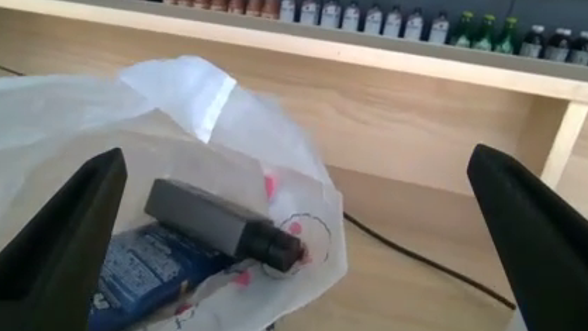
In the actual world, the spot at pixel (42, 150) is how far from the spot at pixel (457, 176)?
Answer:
Best guess: 45.8 centimetres.
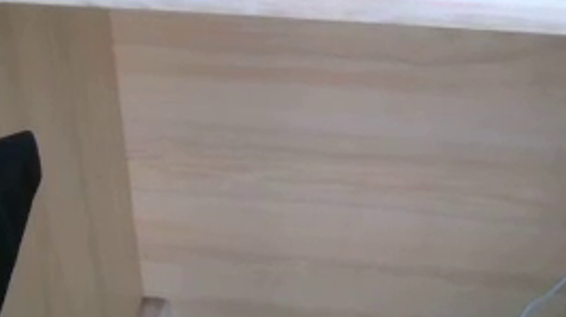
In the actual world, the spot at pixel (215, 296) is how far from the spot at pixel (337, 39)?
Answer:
Best guess: 47.8 centimetres.
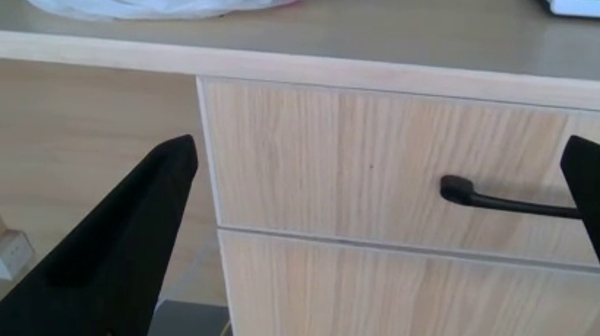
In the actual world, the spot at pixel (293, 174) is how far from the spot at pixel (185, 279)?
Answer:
Best guess: 90.1 centimetres.
